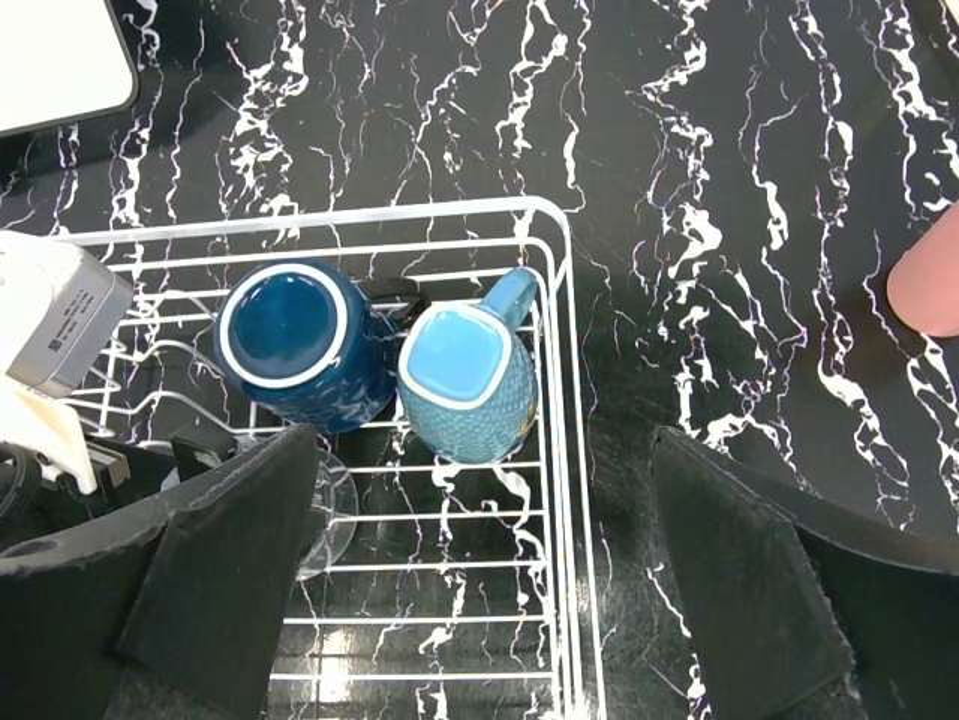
After turning the image a quarter turn clockwise, would the handle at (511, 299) sit above or below the dark blue cup?
Options: above | below
=> below
In a copy of this image mirrored left-to-right, is the handle to the right or left of the dark blue cup?
Options: right | left
=> left
